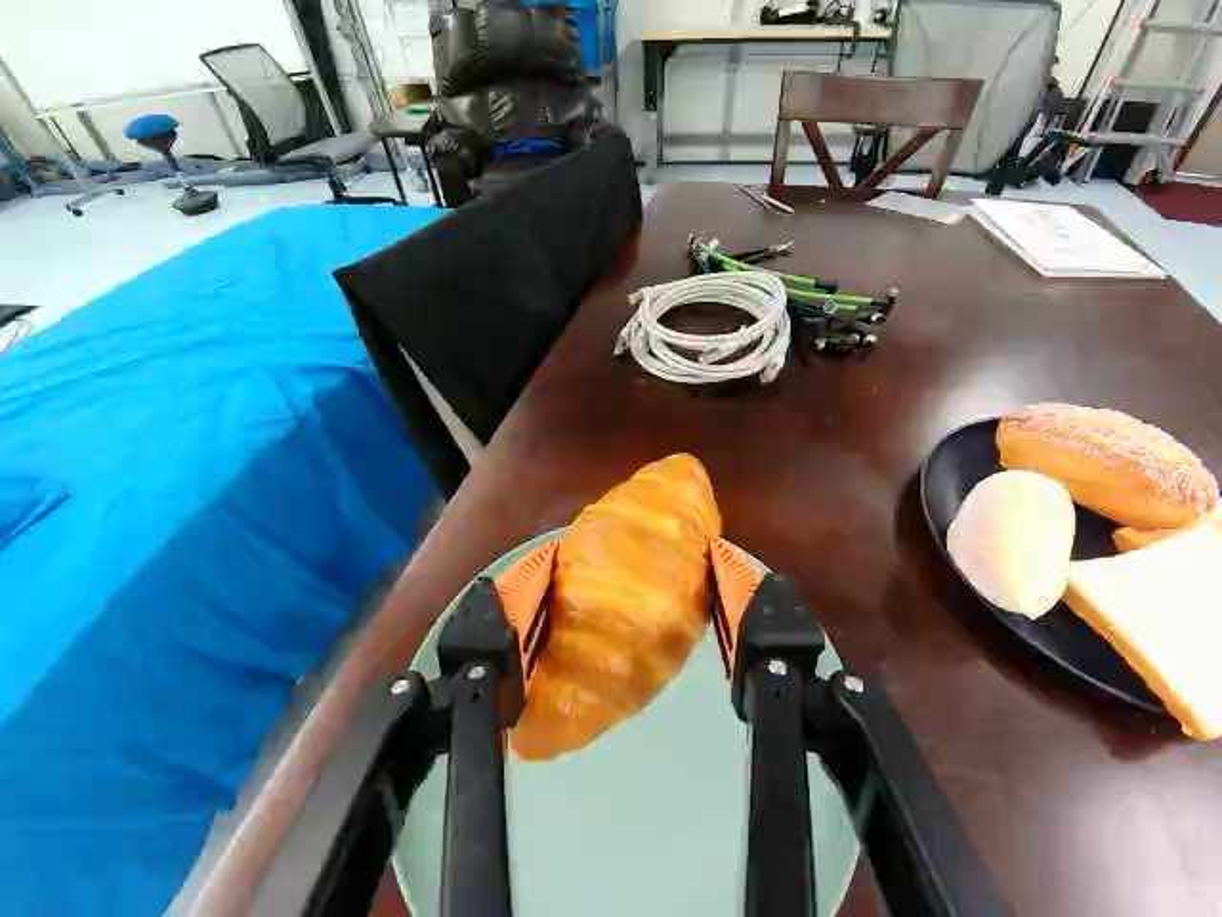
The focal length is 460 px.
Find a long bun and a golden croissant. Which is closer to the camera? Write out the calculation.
Long bun: pixel (1108, 465), depth ≈ 31.1 cm
Golden croissant: pixel (621, 600), depth ≈ 15.4 cm
Compare the depths: 15.4 < 31.1
Answer: golden croissant
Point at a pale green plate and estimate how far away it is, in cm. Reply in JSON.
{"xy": [629, 822], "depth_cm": 22.8}
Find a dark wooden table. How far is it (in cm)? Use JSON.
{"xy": [821, 447], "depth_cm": 41.1}
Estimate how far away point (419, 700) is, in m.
0.120
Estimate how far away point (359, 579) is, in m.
0.976
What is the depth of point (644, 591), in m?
0.156
